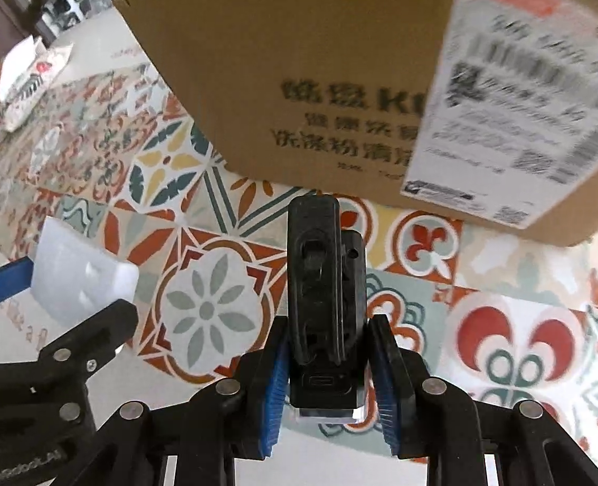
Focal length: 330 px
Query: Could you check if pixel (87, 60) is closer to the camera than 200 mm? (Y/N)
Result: N
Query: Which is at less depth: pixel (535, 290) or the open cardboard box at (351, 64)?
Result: the open cardboard box at (351, 64)
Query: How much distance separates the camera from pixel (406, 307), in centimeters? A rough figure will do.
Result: 16 cm
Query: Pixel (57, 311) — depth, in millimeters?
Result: 131 mm
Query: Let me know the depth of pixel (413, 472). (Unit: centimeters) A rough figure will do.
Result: 13 cm
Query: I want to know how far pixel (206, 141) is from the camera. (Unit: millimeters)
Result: 245 mm
